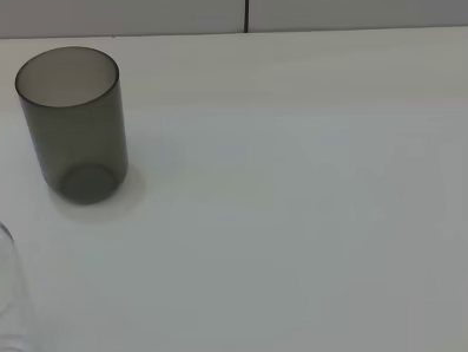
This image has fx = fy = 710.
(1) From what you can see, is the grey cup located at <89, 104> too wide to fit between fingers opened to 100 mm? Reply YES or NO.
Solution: NO
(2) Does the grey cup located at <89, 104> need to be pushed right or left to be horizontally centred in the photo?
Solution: Right
